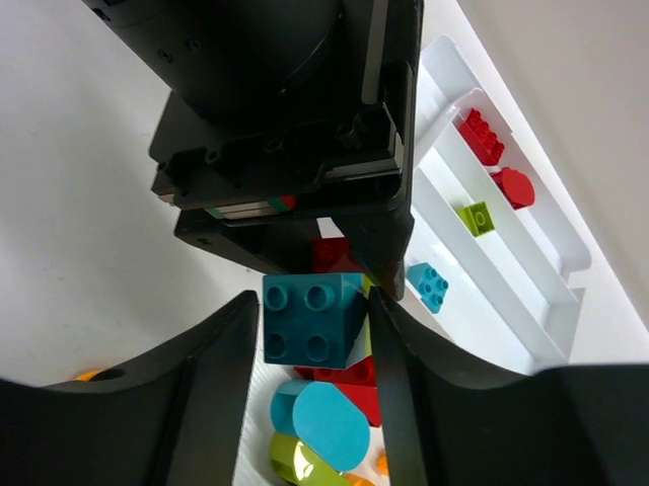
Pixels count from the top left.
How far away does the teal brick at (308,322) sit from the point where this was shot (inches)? 5.2 in.
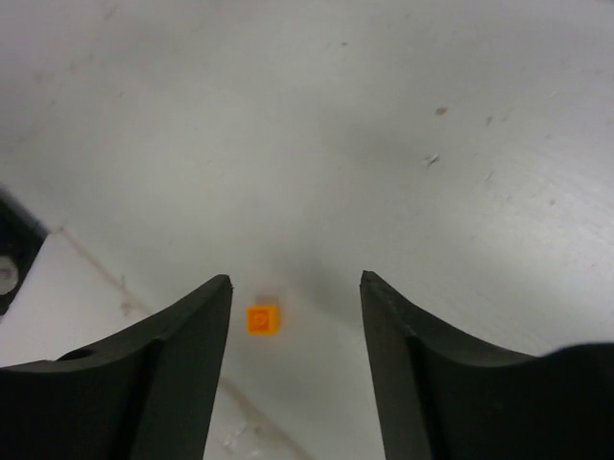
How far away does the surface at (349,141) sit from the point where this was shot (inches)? 8.5 in.
